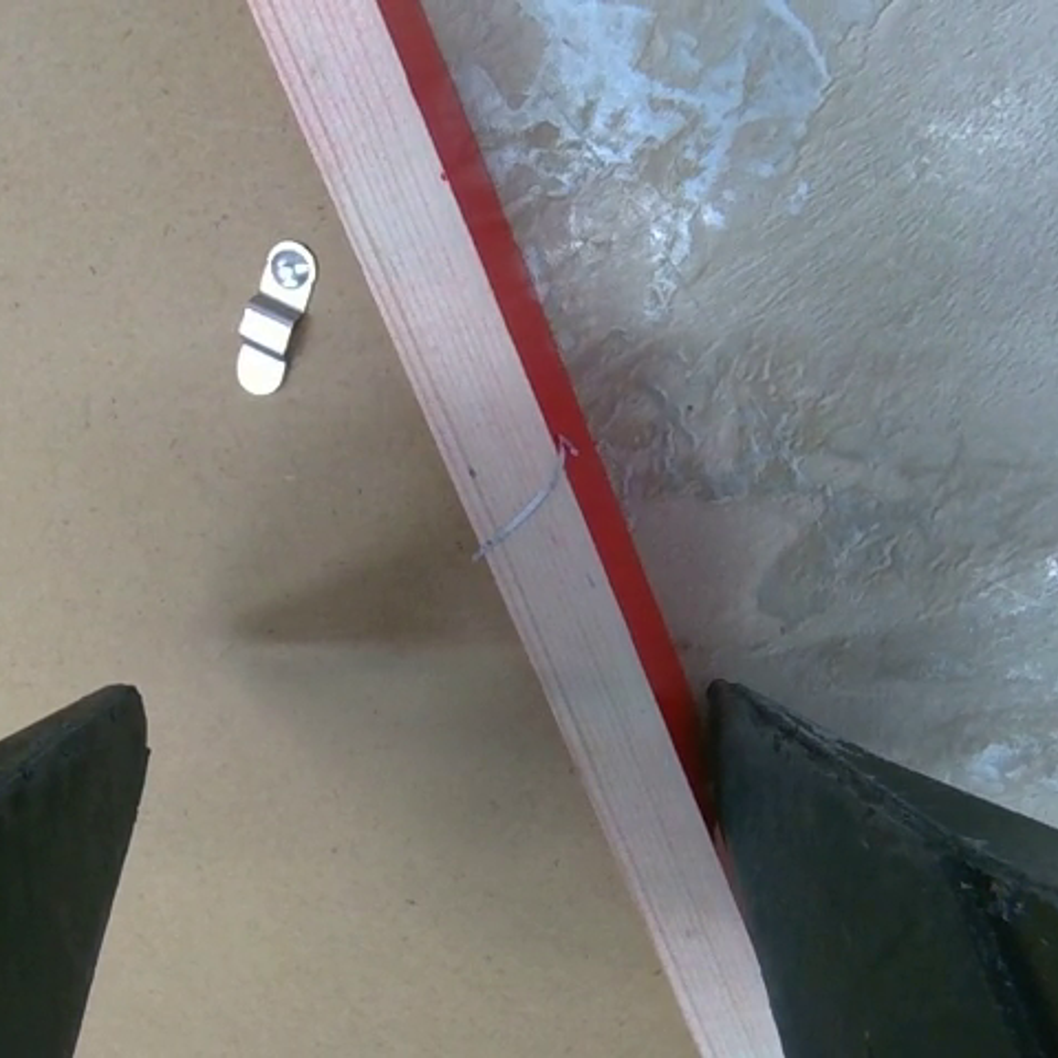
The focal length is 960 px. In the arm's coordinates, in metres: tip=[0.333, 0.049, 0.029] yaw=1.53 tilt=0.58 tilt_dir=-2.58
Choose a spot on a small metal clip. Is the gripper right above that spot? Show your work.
Small metal clip: at (276, 307)
Where the gripper would land: (458, 663)
Error right in the picture ~ -0.030 m
Error up in the picture ~ 0.059 m
Picture right, in the arm's axes = (cos(yaw), sin(yaw)) = (cos(1.53), sin(1.53)) = (0.041, 0.999)
Picture up, in the arm's axes = (-sin(yaw), cos(yaw)) = (-0.999, 0.041)
Move = error right * picture right + error up * picture up = -0.030 * (0.041, 0.999) + 0.059 * (-0.999, 0.041) = (-0.060, -0.028) m
Goal = tip + move = (0.333, 0.049) + (-0.060, -0.028) = (0.273, 0.021) m
Distance to move = sqrt((-0.060)**2 + (-0.028)**2) = 0.066 m
Lined up (within 0.02 m)? 0.066 >= 0.02, so no
